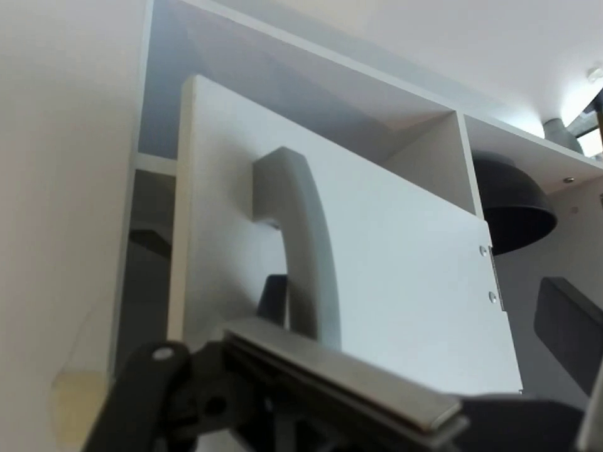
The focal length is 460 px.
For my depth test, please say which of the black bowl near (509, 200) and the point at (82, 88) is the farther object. black bowl near (509, 200)
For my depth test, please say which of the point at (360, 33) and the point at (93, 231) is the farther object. point at (360, 33)
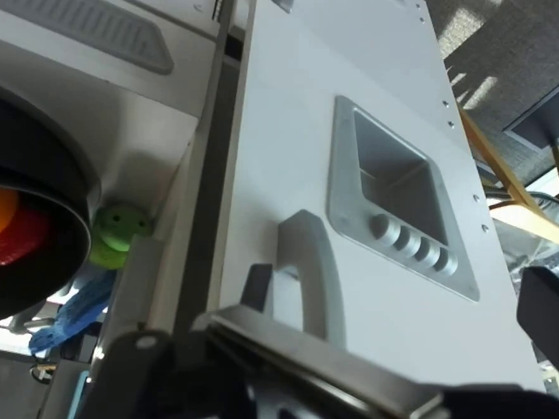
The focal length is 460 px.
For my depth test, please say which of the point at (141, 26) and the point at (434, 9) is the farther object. point at (434, 9)
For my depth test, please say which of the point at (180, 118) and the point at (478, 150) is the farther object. point at (478, 150)
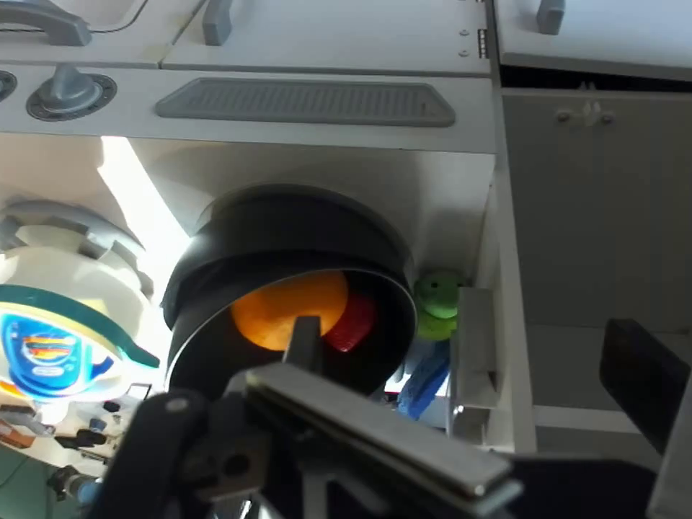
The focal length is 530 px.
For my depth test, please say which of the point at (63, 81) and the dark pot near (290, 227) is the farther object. point at (63, 81)
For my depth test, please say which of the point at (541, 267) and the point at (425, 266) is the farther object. point at (541, 267)
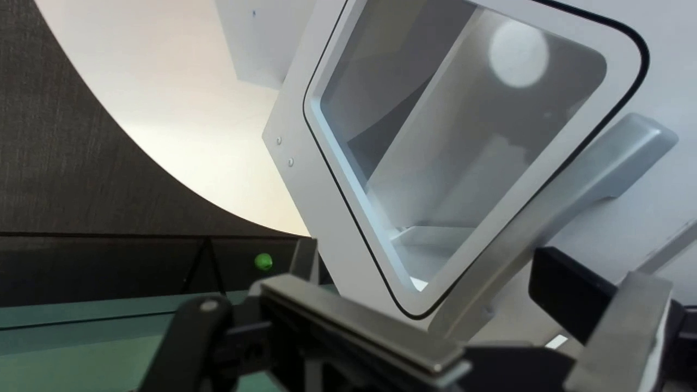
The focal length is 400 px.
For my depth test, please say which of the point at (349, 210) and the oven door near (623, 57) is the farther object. point at (349, 210)
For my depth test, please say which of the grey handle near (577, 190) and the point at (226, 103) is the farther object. point at (226, 103)
